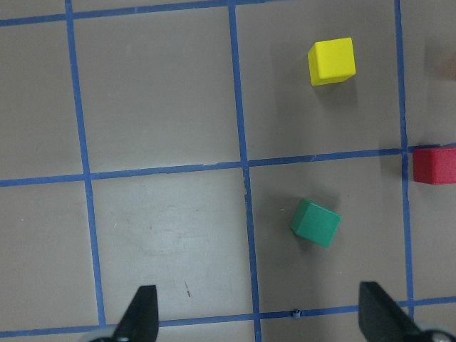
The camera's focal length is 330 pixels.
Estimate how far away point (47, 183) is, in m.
0.50
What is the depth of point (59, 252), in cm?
50.4
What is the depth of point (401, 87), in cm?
49.1
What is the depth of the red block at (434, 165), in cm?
44.9
